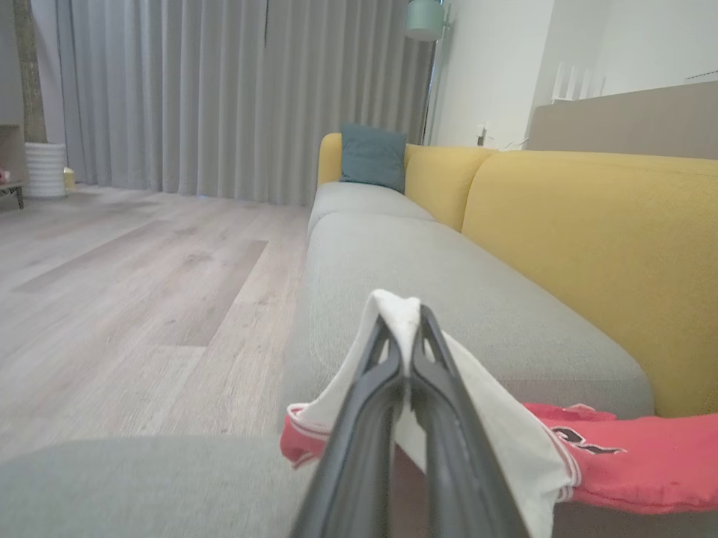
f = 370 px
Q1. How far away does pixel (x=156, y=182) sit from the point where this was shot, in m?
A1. Its depth is about 3.46 m.

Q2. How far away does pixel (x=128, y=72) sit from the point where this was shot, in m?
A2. Its depth is about 3.17 m.

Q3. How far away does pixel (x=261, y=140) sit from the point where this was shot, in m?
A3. Its depth is about 3.41 m.

